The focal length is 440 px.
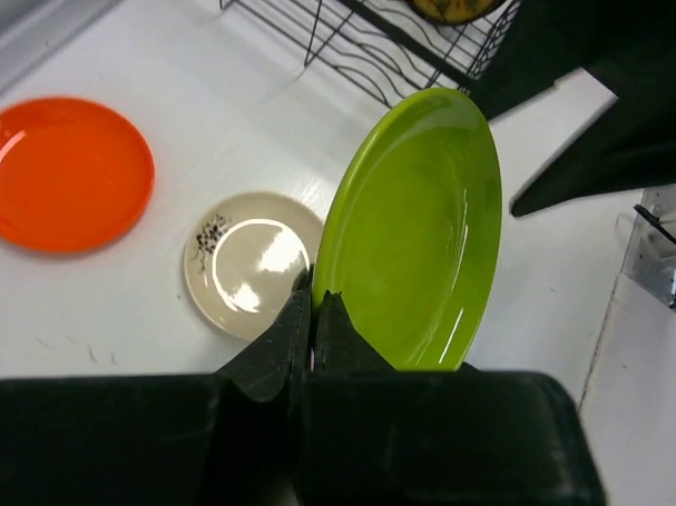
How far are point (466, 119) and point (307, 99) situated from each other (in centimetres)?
34.9

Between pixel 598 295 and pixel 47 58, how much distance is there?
0.701 m

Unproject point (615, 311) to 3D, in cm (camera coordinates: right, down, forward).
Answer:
(36.8, 7.8, 57.4)

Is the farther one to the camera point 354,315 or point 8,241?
point 8,241

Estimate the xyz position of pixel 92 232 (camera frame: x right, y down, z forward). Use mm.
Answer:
(-224, -18, 396)

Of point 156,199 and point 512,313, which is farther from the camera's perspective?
point 512,313

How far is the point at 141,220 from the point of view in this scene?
418mm

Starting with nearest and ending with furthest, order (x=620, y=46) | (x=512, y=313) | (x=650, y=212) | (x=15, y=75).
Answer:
(x=620, y=46) < (x=15, y=75) < (x=512, y=313) < (x=650, y=212)

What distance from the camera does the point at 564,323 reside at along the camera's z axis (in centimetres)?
54.4

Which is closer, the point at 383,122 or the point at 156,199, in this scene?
the point at 383,122

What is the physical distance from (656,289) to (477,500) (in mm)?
729

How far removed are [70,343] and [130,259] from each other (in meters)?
0.086

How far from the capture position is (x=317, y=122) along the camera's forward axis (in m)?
0.508

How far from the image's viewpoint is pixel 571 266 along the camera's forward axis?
574 millimetres

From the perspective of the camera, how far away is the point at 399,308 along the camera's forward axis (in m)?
0.205

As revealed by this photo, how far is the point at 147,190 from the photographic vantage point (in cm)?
41.7

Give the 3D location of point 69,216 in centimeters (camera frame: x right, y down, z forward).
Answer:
(-24.4, -3.4, 39.5)

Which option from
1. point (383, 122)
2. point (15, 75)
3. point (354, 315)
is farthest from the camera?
point (15, 75)

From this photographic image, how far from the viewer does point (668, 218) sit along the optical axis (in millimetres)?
610

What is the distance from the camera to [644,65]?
192 millimetres

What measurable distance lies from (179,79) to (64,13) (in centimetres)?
13.3

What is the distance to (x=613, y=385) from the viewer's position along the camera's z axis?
0.539m

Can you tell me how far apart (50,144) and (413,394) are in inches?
18.73
